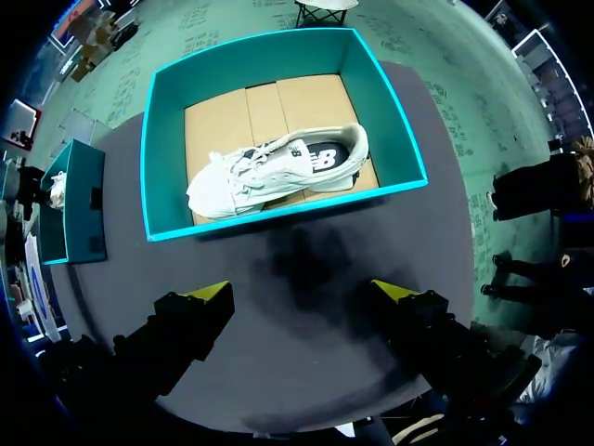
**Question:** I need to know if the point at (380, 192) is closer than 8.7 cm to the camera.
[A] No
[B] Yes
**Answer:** A

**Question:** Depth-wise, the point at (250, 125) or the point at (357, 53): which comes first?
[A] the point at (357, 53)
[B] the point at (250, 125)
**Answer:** A

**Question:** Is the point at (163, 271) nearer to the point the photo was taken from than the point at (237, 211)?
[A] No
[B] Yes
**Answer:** A

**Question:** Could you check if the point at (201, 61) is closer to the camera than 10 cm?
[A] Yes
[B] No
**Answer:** B

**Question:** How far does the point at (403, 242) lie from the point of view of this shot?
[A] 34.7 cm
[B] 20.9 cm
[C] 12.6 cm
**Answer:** A

